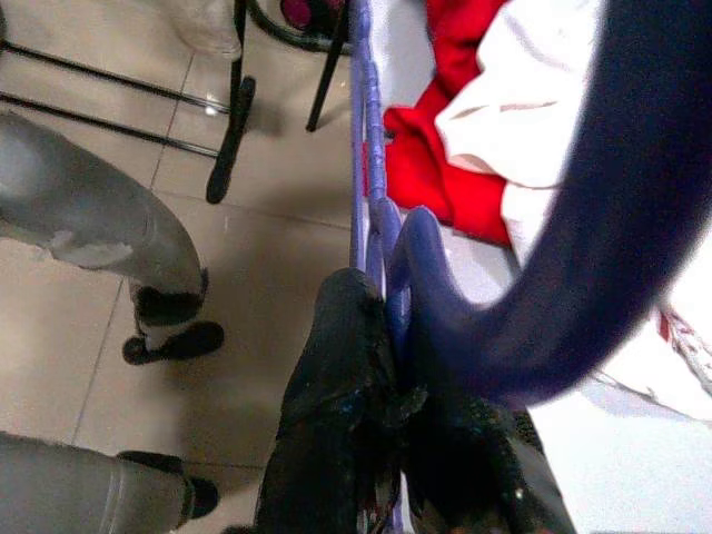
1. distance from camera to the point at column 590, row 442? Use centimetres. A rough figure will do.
The camera is 23 centimeters from the point at column 590, row 442.
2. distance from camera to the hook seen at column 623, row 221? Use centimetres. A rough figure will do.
The camera is 5 centimeters from the hook seen at column 623, row 221.
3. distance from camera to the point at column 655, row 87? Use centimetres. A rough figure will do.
The camera is 5 centimeters from the point at column 655, row 87.
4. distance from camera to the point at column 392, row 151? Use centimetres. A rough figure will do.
The camera is 27 centimeters from the point at column 392, row 151.
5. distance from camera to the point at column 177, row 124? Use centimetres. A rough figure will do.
The camera is 105 centimeters from the point at column 177, row 124.
